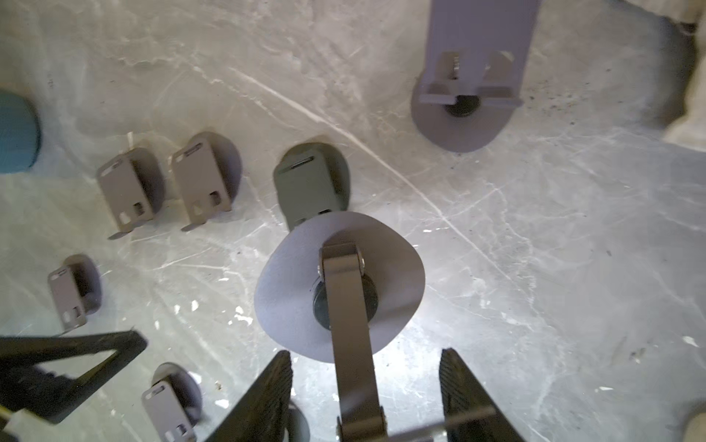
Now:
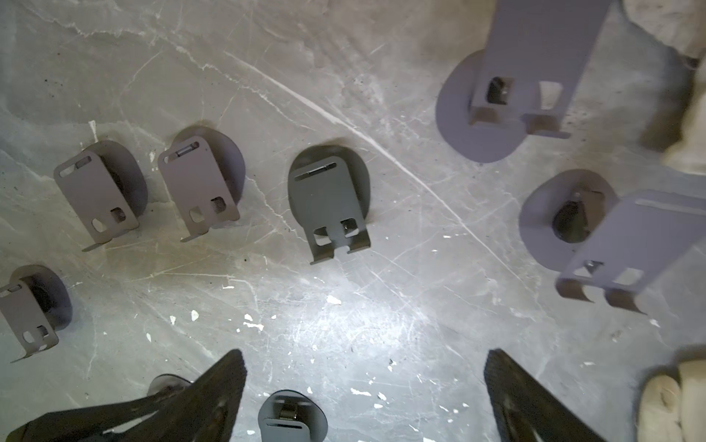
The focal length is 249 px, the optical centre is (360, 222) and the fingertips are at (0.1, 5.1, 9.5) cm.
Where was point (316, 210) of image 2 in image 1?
[296, 201]
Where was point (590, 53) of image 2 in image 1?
[537, 17]
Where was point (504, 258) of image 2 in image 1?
[491, 254]
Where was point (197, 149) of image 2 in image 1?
[201, 149]
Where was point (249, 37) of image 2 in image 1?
[248, 53]
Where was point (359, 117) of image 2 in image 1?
[340, 115]
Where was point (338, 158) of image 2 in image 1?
[316, 152]
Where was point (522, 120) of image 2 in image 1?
[477, 93]
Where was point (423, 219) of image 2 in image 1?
[402, 212]
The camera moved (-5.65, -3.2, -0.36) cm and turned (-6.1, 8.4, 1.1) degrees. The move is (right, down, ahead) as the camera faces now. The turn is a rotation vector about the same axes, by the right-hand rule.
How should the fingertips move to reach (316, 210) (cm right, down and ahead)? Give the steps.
Match in image 1: (296, 201)
Lens distortion: small
Corrected for the turn = (296, 201) rotated by (6.1, -8.4, -1.1) degrees = (253, 174)
Shift in x = 253 − 316 = -63 px
Pixels from centre = 253 − 360 = -107 px
Depth = (focal length × move right − pixels from centre × move ahead) ÷ shift = (249 × (-5.65) − (-107) × (-0.36)) ÷ (-63) = (-1406.85 − 38.52) ÷ (-63) = -1445.37 ÷ (-63) = 22.9 cm
Right of the camera = (x − centre x) × depth ÷ focal length = (316 − 360) × 22.9 ÷ 249 = -4.0 cm
Down from the camera = (y − centre y) × depth ÷ focal length = (210 − 222) × 22.9 ÷ 249 = -1.1 cm
Offset = (right, down, depth) − fingertips = (-4.0, -1.1, 22.9) − (0.1, 5.1, 9.5) = (-4.1, -6.2, 13.4) cm
Between the fingers? no
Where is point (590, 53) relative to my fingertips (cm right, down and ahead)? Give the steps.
Match in image 1: (537, 17)
Lens distortion: small
Corrected for the turn = (537, 17) rotated by (6.1, -8.4, -1.1) degrees = (496, -13)
Shift in x = 496 − 590 = -94 px
Pixels from centre = 496 − 360 = 136 px
Depth = (focal length × move right − pixels from centre × move ahead) ÷ shift = (249 × (-5.65) − 136 × (-0.36)) ÷ (-94) = (-1406.85 − (-48.96)) ÷ (-94) = -1357.89 ÷ (-94) = 14.4 cm
Right of the camera ≈ 13.3 cm
Down from the camera ≈ -9.1 cm
Offset = (right, down, depth) − fingertips = (13.3, -9.1, 14.4) − (0.1, 5.1, 9.5) = (13.2, -14.2, 4.9) cm
Between the fingers? no
